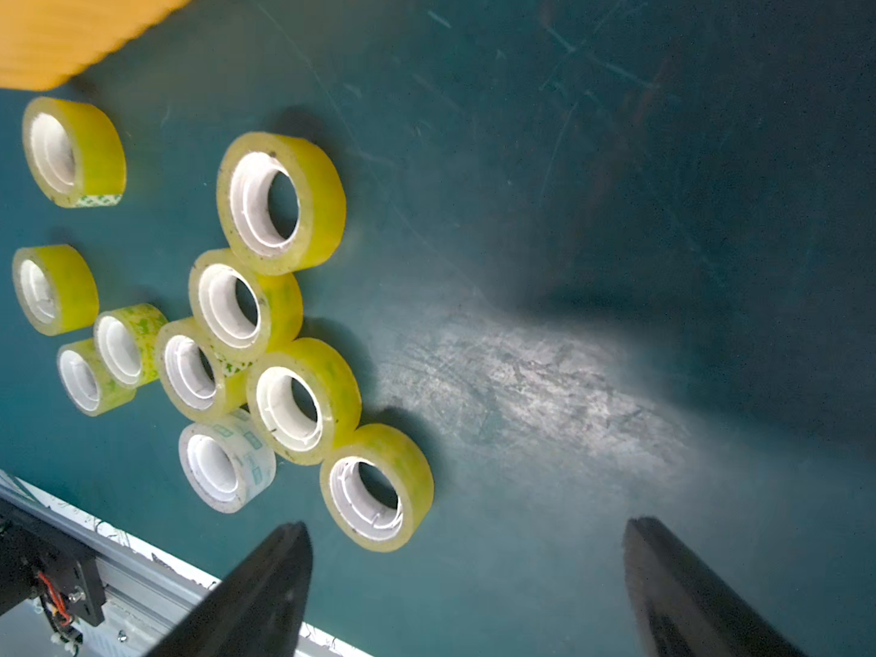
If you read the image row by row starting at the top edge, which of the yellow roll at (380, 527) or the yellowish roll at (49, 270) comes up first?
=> The yellowish roll.
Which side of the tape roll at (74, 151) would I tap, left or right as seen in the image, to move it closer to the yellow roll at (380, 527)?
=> Left.
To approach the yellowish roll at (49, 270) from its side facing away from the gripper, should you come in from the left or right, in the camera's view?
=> Left.
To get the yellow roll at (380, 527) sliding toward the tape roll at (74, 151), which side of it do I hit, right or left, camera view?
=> Right.
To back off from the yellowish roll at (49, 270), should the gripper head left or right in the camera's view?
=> Right.
